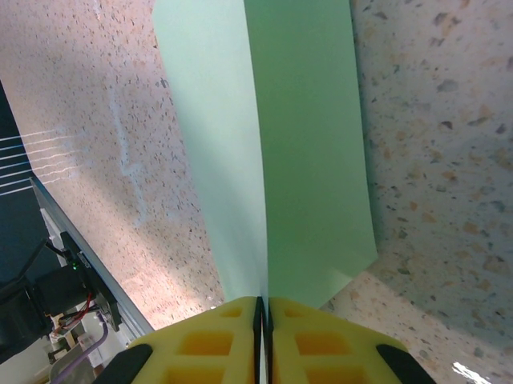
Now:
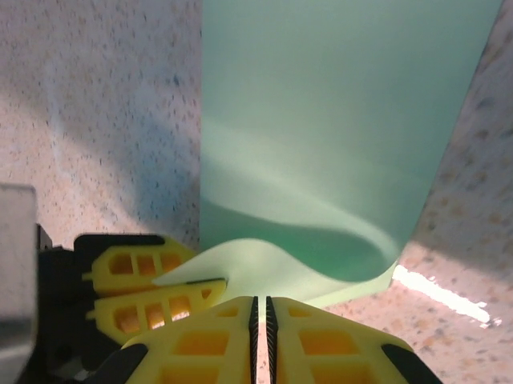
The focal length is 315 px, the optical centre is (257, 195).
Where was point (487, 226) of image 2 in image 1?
[463, 235]
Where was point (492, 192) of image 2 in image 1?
[465, 195]
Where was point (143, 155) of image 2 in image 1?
[150, 156]
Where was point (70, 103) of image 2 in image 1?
[95, 109]
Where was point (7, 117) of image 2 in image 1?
[59, 124]
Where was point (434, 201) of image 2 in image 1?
[403, 204]
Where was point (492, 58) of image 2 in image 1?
[448, 27]
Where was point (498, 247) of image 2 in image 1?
[479, 262]
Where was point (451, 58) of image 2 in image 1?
[402, 33]
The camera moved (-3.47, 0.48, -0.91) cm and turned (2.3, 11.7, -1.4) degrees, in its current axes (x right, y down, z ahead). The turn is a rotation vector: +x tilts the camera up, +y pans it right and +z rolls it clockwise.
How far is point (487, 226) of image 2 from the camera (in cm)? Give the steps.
In image 1: (463, 235)
Lens distortion: small
With the camera's turn undone = (463, 235) rotated by (-2.3, -11.7, 1.4) degrees = (381, 247)
Shift in x = 381 - 487 = -106 px
Pixels from centre = 381 - 257 = 124 px
Depth = (focal length * move right - pixels from centre * move ahead) / shift = (315 * (-3.47) - 124 * (-0.91)) / (-106) = (-1093.05 - (-112.84)) / (-106) = -980.21 / (-106) = 9.2 cm
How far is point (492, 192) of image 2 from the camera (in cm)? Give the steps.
In image 1: (465, 195)
Lens distortion: small
With the camera's turn undone = (465, 195) rotated by (-2.3, -11.7, 1.4) degrees = (383, 211)
Shift in x = 383 - 492 = -109 px
Pixels from centre = 383 - 257 = 126 px
Depth = (focal length * move right - pixels from centre * move ahead) / shift = (315 * (-3.47) - 126 * (-0.91)) / (-109) = (-1093.05 - (-114.66)) / (-109) = -978.39 / (-109) = 9.0 cm
